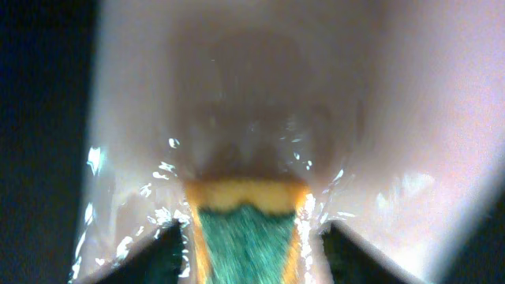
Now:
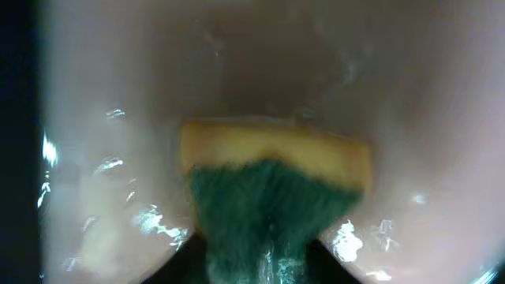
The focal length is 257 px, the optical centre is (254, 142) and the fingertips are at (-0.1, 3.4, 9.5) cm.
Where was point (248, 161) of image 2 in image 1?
[231, 206]
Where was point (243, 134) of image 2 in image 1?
[228, 188]
